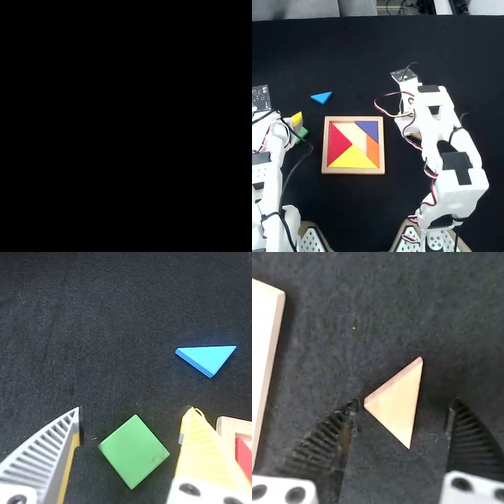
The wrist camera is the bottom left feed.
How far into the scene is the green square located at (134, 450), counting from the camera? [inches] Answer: 6.3 in
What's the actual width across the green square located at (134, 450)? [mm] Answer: 36 mm
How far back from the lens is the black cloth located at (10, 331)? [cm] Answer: 20.7 cm
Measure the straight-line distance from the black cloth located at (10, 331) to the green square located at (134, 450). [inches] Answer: 5.5 in
